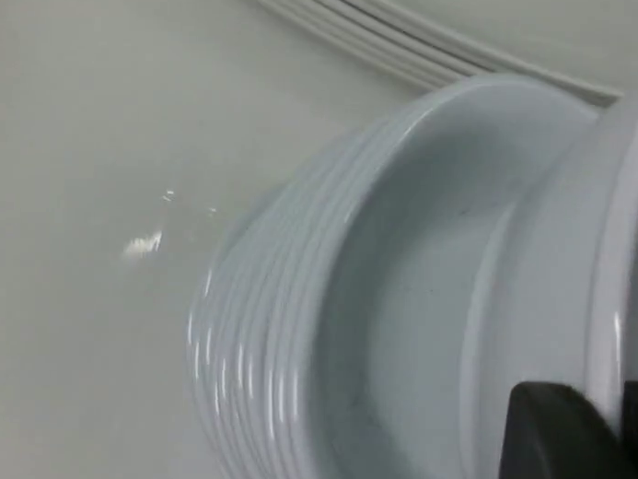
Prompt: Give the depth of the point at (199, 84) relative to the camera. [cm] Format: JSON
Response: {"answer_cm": 29.2}

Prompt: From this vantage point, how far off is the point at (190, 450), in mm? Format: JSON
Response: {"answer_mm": 269}

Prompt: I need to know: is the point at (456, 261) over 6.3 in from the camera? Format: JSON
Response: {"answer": true}

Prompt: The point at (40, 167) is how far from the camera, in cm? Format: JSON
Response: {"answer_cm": 26.9}

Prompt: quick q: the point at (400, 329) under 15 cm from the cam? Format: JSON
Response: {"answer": false}

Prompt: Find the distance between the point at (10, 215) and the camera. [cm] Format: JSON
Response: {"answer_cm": 26.3}

